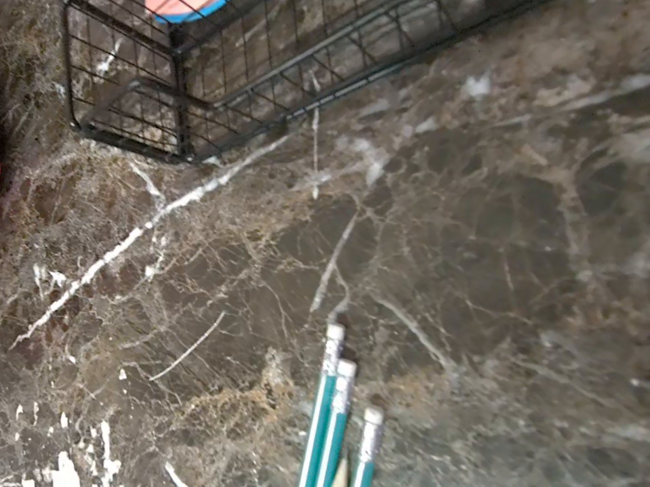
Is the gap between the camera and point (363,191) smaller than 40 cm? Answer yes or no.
yes
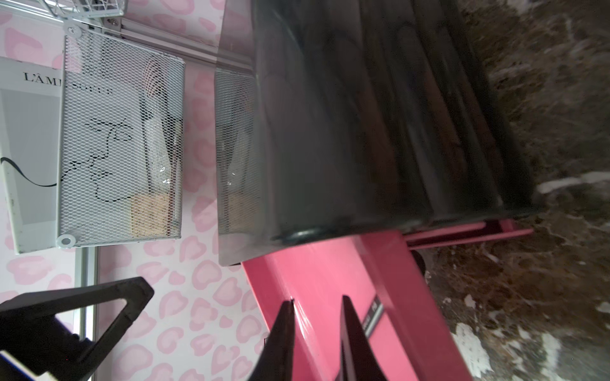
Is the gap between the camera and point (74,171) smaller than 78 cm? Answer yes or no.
yes
